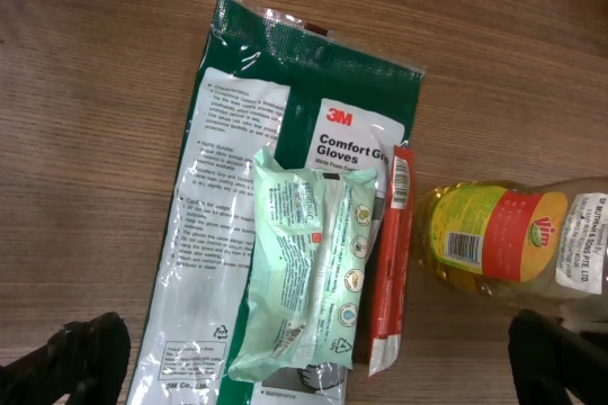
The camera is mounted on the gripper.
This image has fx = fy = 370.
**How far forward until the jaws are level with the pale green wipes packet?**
about 8.5 centimetres

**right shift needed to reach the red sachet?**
yep

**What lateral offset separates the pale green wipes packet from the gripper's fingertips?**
0.9 centimetres left

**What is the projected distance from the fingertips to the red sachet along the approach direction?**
about 12.2 centimetres

